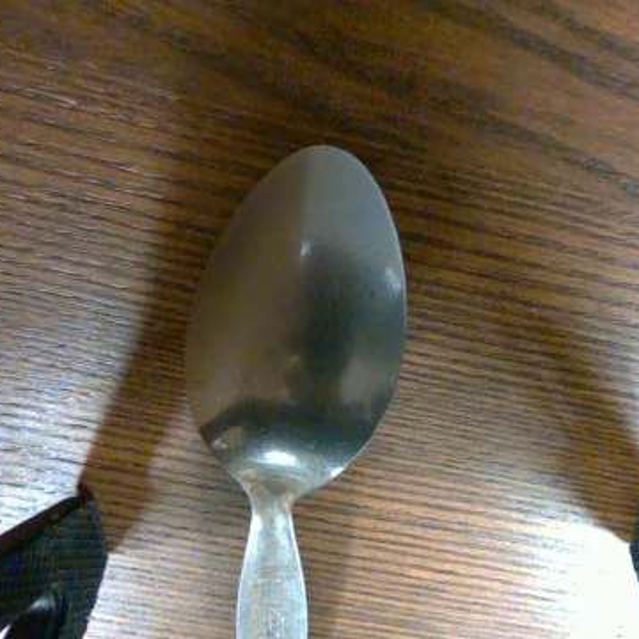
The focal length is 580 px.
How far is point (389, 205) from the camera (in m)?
0.078
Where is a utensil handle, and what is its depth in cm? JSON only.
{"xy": [270, 595], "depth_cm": 8.5}
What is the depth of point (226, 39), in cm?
7.1
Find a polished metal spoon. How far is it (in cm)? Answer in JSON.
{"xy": [297, 322], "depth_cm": 6.9}
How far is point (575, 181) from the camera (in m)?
0.077
